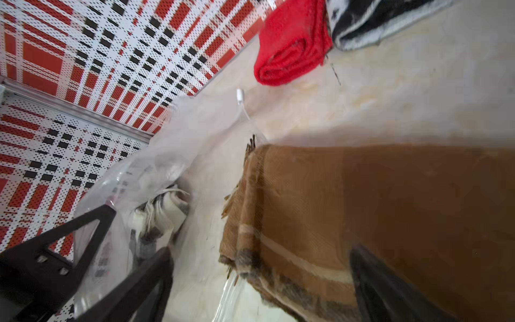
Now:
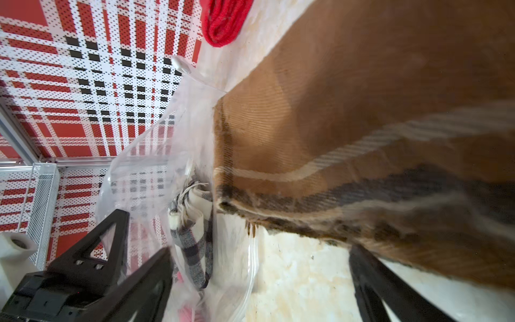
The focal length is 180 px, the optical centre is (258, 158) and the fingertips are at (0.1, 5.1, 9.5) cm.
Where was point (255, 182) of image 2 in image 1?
[279, 259]
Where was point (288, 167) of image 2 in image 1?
[316, 260]
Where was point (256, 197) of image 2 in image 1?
[280, 280]
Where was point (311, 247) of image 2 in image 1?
out of view
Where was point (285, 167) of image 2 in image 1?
[313, 258]
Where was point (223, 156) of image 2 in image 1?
[254, 214]
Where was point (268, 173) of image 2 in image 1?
[292, 253]
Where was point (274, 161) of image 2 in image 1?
[303, 245]
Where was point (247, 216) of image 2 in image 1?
[262, 295]
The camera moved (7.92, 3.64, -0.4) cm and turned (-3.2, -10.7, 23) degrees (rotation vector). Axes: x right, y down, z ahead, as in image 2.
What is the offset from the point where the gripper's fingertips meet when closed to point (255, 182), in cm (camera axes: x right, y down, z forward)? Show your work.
Same point in image 1: (279, 259)
Lens distortion: small
With the camera's turn undone = (279, 259) rotated by (3.2, 10.7, -23) degrees = (350, 229)
Shift in x = 350 − 255 = 95 px
Pixels from centre = 350 − 258 = 92 px
Depth = (focal length × move right − pixels from centre × move ahead) / shift = (180 × 7.92 − 92 × (-0.4)) / 95 = (1425.6 − (-36.8)) / 95 = 1462.4 / 95 = 15.4 cm
Right of the camera ≈ -0.3 cm
Down from the camera ≈ 1.9 cm
From the fingertips = (right, down, depth) − fingertips = (-0.3, 1.9, 15.4) − (0.1, 5.1, 9.5) = (-0.4, -3.2, 5.9) cm
Would closing now pinch that exact spot? no
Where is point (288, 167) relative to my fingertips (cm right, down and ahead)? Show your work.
Same point in image 1: (316, 260)
Lens distortion: small
With the camera's turn undone = (316, 260) rotated by (3.2, 10.7, -23) degrees = (390, 217)
Shift in x = 390 − 288 = 102 px
Pixels from centre = 390 − 258 = 132 px
Depth = (focal length × move right − pixels from centre × move ahead) / shift = (180 × 7.92 − 132 × (-0.4)) / 102 = (1425.6 − (-52.8)) / 102 = 1478.4 / 102 = 14.5 cm
Right of the camera = (x − centre x) × depth / focal length = (288 − 258) × 14.5 / 180 = 2.4 cm
Down from the camera = (y − centre y) × depth / focal length = (167 − 158) × 14.5 / 180 = 0.7 cm
From the fingertips = (right, down, depth) − fingertips = (2.4, 0.7, 14.5) − (0.1, 5.1, 9.5) = (2.3, -4.4, 5.0) cm
Would closing now pinch that exact spot? no
